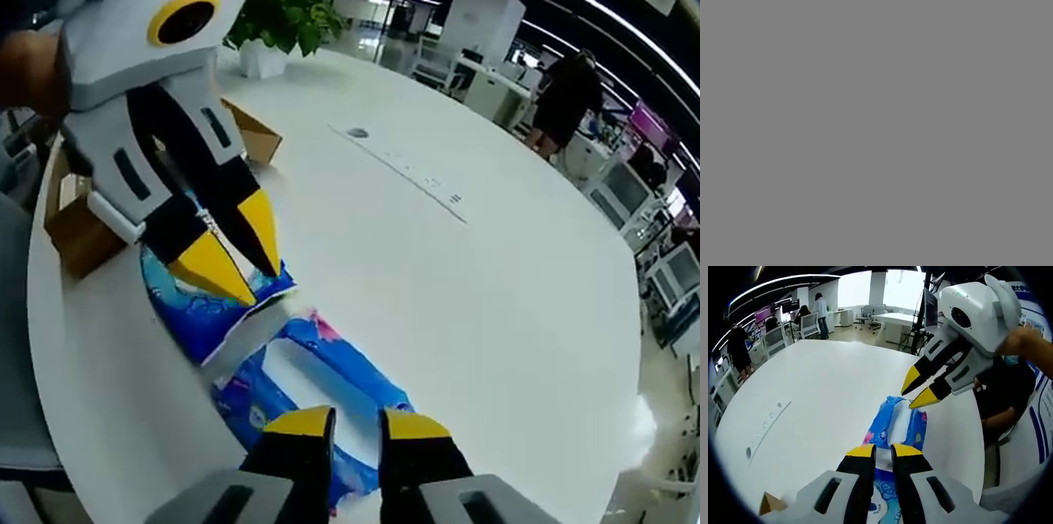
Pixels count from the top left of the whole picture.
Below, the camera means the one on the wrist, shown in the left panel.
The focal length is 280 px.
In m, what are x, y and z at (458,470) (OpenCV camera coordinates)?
(0.030, 0.058, 0.057)

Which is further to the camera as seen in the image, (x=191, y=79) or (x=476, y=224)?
(x=476, y=224)

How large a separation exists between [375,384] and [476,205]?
349 mm

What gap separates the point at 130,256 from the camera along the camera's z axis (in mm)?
241

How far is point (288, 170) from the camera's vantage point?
368mm

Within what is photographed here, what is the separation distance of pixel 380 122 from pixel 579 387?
23.09 inches

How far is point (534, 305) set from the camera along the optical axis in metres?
0.303

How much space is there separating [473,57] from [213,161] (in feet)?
18.596

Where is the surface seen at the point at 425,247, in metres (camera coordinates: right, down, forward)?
(0.091, -0.019, 0.325)

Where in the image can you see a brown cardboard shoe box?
[88, 232]

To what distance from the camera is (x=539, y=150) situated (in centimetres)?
196.8

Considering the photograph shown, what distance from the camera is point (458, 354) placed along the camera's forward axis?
0.806 feet

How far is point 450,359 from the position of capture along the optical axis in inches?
9.48

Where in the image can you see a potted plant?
(281, 20)

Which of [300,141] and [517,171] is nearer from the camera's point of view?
[300,141]

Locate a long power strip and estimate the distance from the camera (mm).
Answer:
[413,174], 418 mm

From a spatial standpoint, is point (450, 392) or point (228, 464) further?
point (450, 392)

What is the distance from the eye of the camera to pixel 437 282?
0.967 ft

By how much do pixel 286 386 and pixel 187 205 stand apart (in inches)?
4.34

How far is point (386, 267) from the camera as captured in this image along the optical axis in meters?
0.293
